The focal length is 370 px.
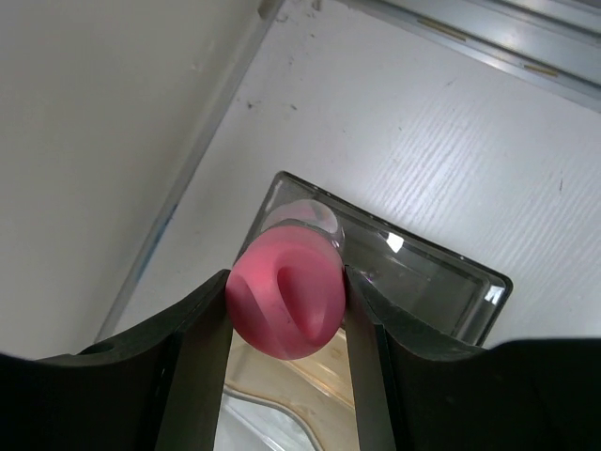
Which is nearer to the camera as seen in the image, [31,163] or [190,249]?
[31,163]

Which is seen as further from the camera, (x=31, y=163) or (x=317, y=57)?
(x=317, y=57)

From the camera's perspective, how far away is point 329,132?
31.0 cm

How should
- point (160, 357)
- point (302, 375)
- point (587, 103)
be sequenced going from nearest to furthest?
point (160, 357) → point (587, 103) → point (302, 375)

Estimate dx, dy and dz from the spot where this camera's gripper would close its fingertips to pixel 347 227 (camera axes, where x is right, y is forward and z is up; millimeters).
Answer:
(42, 151, 19)

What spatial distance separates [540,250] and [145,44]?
32.2 centimetres

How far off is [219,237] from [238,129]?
10.3 centimetres

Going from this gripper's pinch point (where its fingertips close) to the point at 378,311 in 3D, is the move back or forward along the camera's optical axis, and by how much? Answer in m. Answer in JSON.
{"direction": "back", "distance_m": 0.052}

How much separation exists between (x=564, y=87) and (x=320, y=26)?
7.53 inches

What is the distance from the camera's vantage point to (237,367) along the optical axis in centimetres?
34.0

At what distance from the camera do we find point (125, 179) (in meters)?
0.341

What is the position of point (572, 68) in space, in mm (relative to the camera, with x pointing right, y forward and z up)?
(180, 245, 107)

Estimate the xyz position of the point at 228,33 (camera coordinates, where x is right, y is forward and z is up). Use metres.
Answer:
(-0.068, 0.342, 0.181)

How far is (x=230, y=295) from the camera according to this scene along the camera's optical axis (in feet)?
0.411

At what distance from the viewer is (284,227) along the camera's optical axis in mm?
140

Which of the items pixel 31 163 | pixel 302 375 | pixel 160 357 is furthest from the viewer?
pixel 302 375

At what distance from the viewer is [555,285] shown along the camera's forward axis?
0.244 m

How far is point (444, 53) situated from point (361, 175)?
0.109 m

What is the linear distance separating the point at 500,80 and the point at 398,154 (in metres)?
0.085

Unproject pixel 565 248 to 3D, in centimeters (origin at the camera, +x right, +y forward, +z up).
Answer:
(17.4, 24.2, -1.3)

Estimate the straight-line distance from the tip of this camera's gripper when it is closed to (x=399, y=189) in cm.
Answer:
16.6

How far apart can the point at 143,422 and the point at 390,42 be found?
1.006ft

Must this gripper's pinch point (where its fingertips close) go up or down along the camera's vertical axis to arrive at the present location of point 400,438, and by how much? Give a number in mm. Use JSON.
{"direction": "down", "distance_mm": 20}

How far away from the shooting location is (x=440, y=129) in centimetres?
27.5

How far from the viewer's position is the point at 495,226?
259 millimetres

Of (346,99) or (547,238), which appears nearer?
(547,238)

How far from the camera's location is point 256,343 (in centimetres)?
13.1
